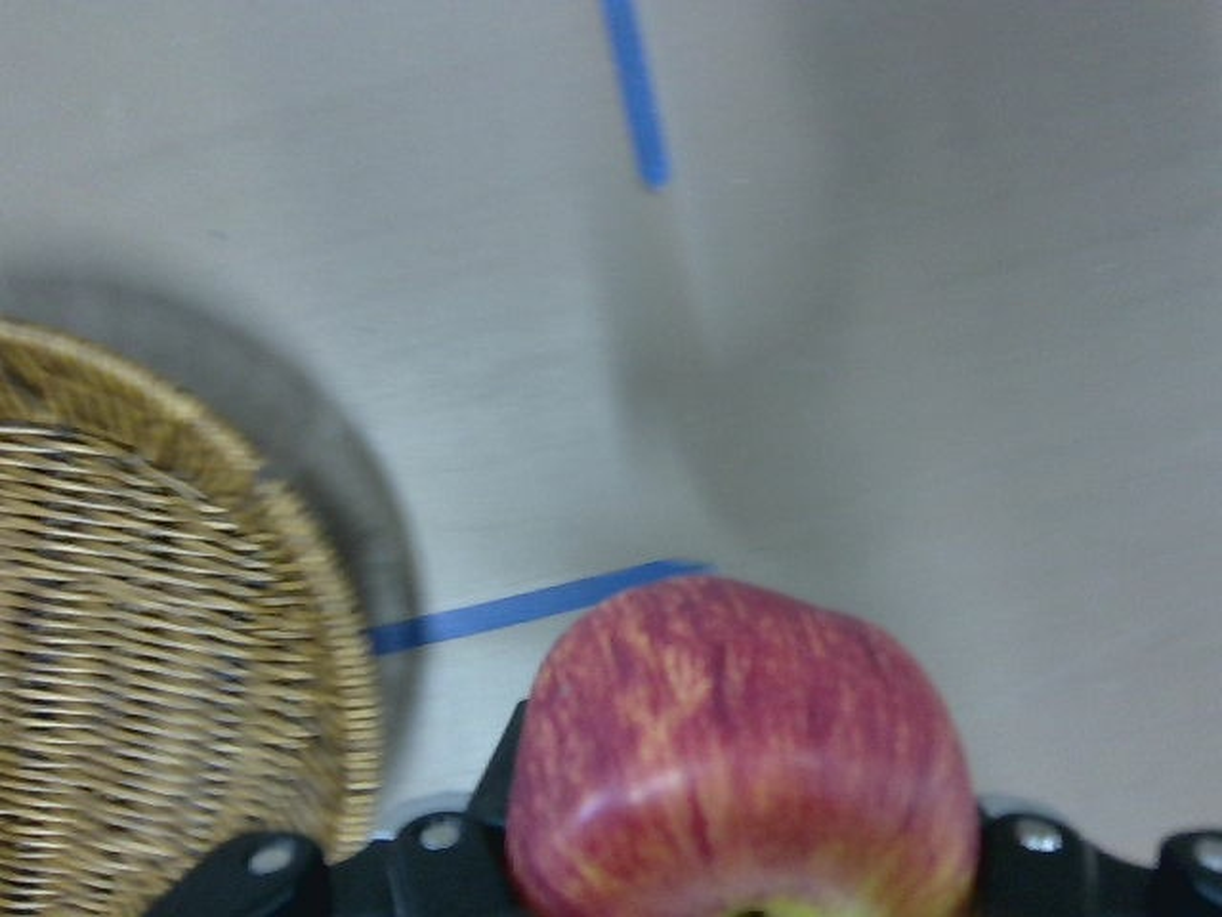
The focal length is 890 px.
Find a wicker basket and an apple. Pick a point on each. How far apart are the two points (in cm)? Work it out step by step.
Wicker basket: pixel (188, 696), depth ≈ 29.8 cm
Apple: pixel (739, 753), depth ≈ 9.8 cm
Gap in the image plane ≈ 16.6 cm
Depth gap = 29.8 - 9.8 = 20.0 cm
Total distance = √(gap in the image plane² + depth gap²) = √(16.6² + 20.0²) = 26.0 cm
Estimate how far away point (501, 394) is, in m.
0.281
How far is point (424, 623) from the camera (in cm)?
29.6
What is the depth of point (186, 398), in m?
0.268
